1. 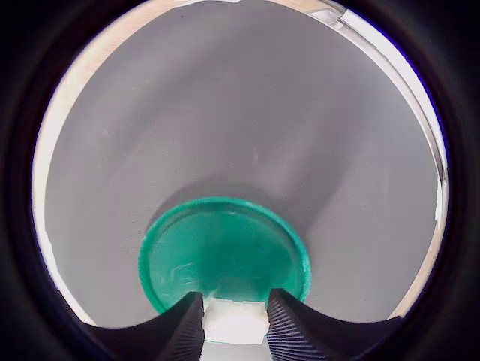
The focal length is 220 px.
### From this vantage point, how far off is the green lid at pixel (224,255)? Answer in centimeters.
9.3 cm

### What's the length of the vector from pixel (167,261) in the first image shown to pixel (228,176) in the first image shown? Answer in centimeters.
5.1 cm

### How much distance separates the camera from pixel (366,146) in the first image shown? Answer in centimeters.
9.7 cm

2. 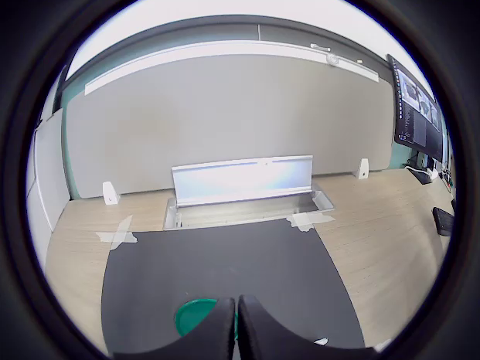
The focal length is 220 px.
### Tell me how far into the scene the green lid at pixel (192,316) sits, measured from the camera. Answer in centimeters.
22.4 cm

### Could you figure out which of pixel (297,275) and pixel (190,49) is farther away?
Pixel (190,49)

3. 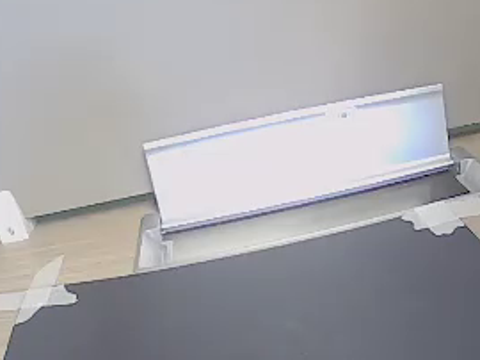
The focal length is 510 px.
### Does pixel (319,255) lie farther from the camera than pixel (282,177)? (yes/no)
No

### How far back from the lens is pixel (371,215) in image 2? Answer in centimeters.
39.0 cm

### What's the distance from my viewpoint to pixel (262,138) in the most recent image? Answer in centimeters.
49.8 cm

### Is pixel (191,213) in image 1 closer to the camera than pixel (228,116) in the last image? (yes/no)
Yes

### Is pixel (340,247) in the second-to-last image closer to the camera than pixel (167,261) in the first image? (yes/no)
No

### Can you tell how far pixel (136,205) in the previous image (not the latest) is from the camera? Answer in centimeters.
44.8 cm

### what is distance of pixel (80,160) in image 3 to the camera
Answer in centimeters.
50.5 cm

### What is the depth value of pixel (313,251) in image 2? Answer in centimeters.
32.7 cm

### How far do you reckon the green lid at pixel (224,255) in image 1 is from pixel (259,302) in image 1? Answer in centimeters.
3.1 cm

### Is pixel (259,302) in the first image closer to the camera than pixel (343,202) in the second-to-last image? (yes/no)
Yes

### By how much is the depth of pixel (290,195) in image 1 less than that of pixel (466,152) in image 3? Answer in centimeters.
40.9 cm

